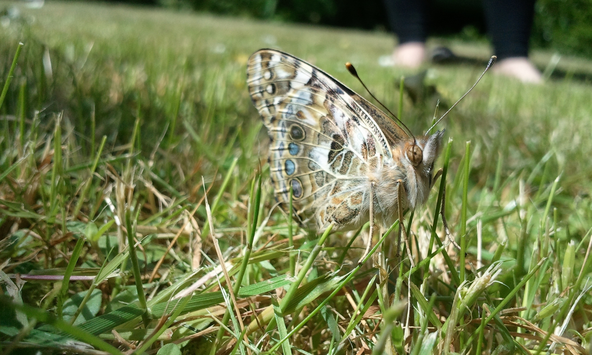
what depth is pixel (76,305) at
0.060 m
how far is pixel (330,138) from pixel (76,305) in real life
0.042 m
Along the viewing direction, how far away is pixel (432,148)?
0.069 m
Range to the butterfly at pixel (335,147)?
0.080 m
